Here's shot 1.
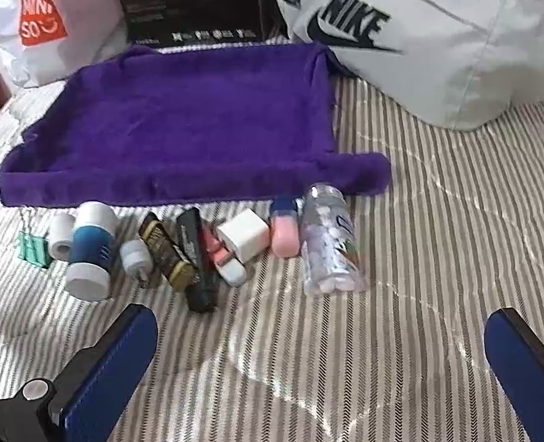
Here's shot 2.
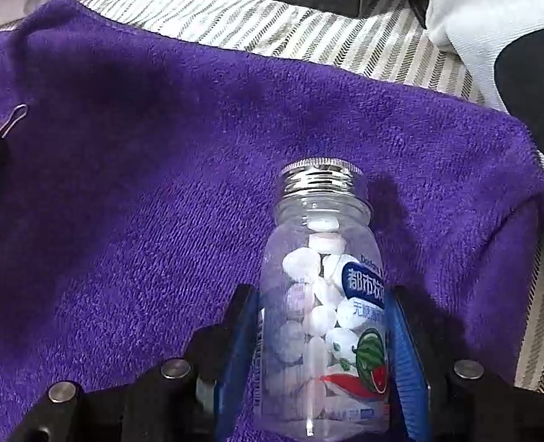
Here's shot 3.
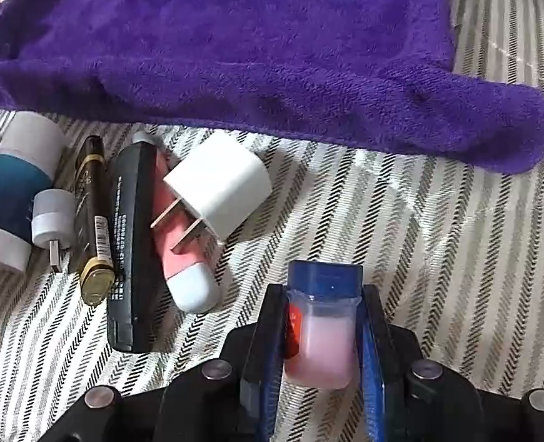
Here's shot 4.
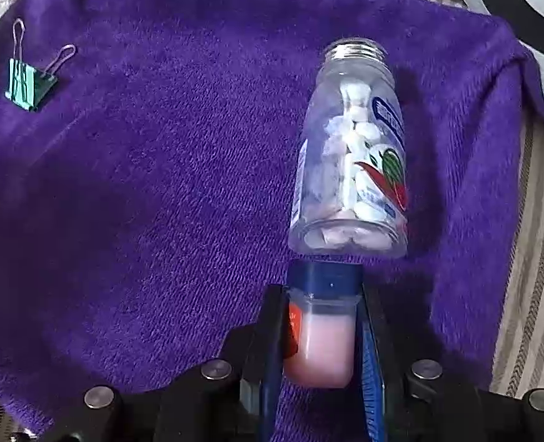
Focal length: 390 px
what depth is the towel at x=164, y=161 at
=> 0.161 m
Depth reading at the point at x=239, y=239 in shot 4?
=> 0.141 m
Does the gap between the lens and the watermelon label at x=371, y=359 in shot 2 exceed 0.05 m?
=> yes
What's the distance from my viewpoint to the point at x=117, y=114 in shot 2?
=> 0.166 m
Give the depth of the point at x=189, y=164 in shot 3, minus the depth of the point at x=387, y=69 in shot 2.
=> -0.034 m
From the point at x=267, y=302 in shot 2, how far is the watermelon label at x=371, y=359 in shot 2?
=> 0.032 m
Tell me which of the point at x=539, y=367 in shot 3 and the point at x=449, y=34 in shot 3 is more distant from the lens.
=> the point at x=449, y=34 in shot 3
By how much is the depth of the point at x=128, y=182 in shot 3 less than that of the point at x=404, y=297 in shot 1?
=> 0.109 m
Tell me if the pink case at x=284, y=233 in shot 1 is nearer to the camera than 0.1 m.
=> no
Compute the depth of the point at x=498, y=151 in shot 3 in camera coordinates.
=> 0.118 m
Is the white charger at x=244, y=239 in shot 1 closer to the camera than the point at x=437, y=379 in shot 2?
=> no
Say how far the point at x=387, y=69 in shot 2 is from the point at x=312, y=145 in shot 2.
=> 0.068 m
